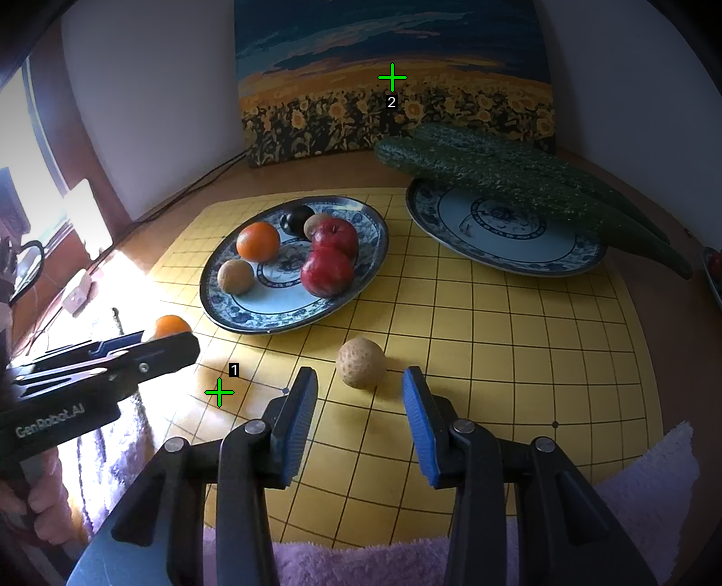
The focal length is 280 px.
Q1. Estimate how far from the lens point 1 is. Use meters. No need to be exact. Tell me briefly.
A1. Along the camera's viewing axis, point 1 is 0.14 m out.

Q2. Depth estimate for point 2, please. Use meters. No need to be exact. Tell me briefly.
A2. The image puts point 2 at a depth of 0.29 m.

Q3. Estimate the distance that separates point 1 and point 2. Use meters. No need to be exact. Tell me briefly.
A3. From point 1 to point 2 it is 0.42 m.

